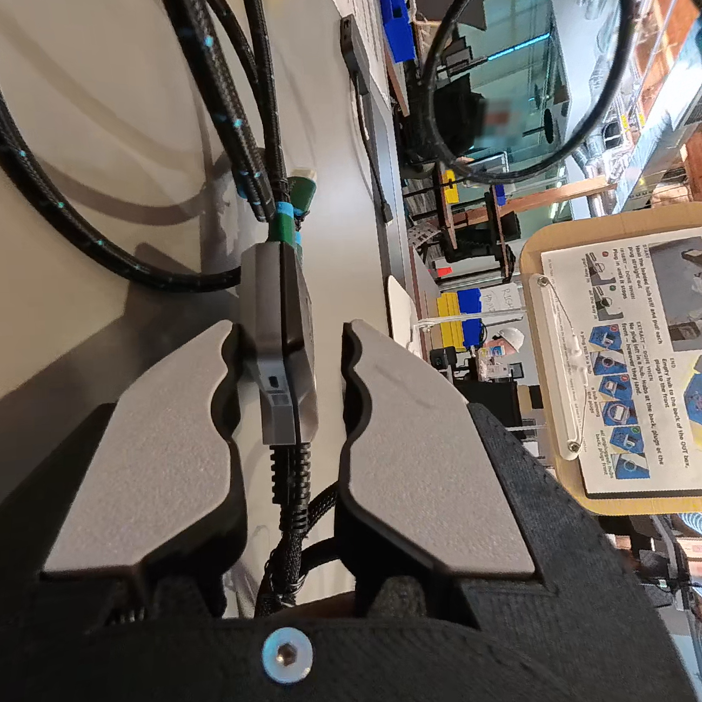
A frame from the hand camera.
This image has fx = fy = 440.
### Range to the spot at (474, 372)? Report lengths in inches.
Around 155 inches.

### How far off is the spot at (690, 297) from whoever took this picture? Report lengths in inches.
Approximately 21 inches.

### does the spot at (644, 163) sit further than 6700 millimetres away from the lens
No.

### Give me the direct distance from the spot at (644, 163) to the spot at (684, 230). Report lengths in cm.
They're about 568 centimetres apart.

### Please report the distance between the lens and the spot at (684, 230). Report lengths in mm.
Its depth is about 547 millimetres.

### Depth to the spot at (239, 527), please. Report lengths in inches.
Its depth is about 3 inches.

